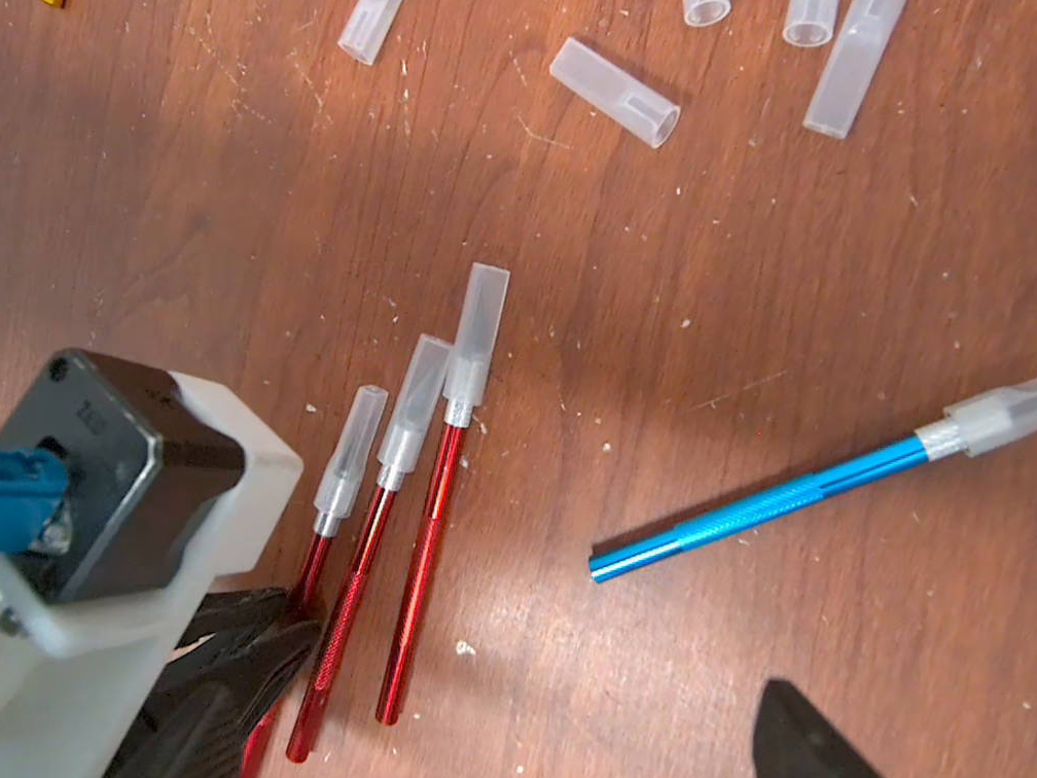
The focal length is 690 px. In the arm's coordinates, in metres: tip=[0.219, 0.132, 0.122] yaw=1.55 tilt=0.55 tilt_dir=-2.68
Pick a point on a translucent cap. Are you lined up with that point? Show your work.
Translucent cap: at (995, 418)
Where the gripper would land: (610, 522)
Gap right in the picture ≈ 0.097 m
Gap up in the picture ≈ 0.033 m
Picture right, in the arm's axes = (cos(yaw), sin(yaw)) = (cos(1.55), sin(1.55)) = (0.021, 1.000)
Picture up, in the arm's axes = (-sin(yaw), cos(yaw)) = (-1.000, 0.021)
Move = gap right × picture right + gap up × picture up = 0.097 × (0.021, 1.000) + 0.033 × (-1.000, 0.021) = (-0.031, 0.098) m
Goal = tip + move = (0.219, 0.132) + (-0.031, 0.098) = (0.188, 0.230) m
Length of the move = √((-0.031)² + 0.098²) = 0.103 m
Lined up (within 0.02 m)? 0.103 ≥ 0.02, so no
